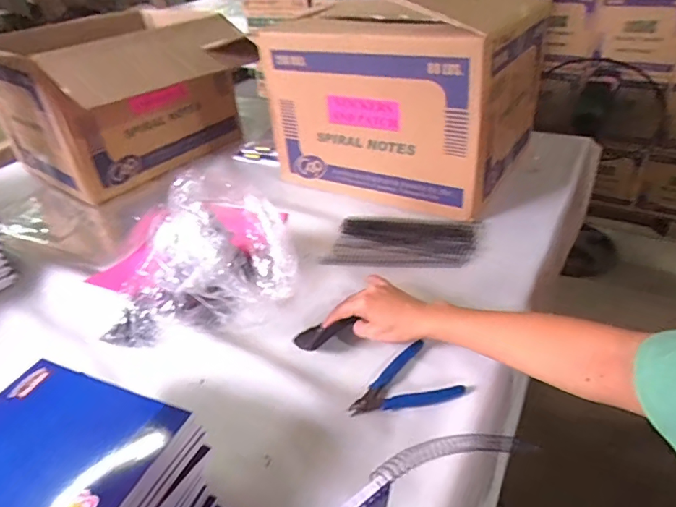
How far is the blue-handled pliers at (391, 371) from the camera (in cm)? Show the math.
Edge pixels: (350, 412), (424, 342)
True size across the line of sight ≈ 11.2 cm
Apparent size = √((424 − 350)² + (412 − 342)²) = 102 px
Focal length ≈ 470 px
Distance = focal length × true size / apparent size = 470 × 11.2 / 102 = 51.6 cm
